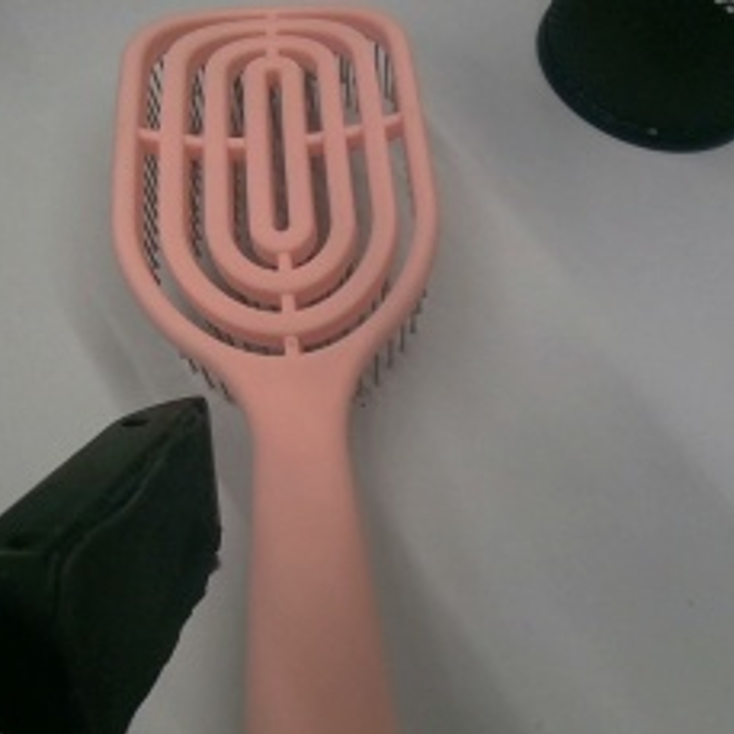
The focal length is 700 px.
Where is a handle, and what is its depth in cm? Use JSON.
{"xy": [318, 697], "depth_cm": 12.1}
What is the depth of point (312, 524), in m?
0.137
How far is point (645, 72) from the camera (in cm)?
23.1
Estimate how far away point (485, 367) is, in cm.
18.8
